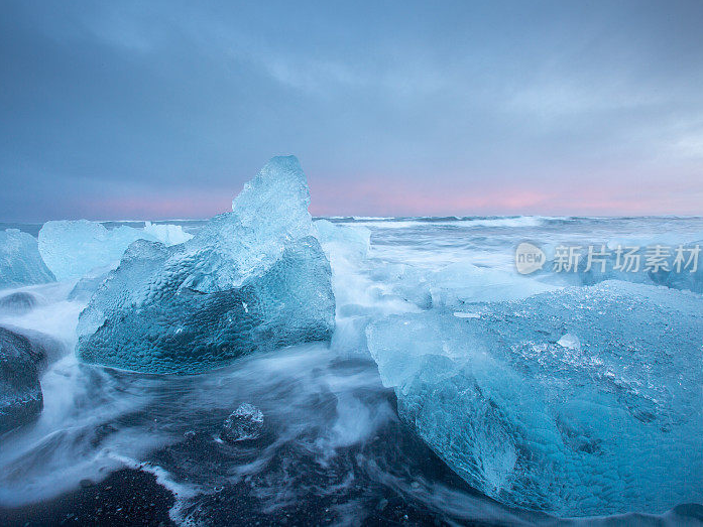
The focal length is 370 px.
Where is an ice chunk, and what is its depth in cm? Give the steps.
Pixel: (217, 286)
Edge pixels: (80, 355), (314, 238)
Size in pixels = sqrt((314 - 80)^2 + (355 - 238)^2) = 262 px
Physical size: about 115.0 cm
Depth = focal length * physical size / size in pixels = 370 * 115.0 / 262 = 162.4 cm
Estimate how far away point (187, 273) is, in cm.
154.8
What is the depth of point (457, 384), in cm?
109.3
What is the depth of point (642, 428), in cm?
95.5
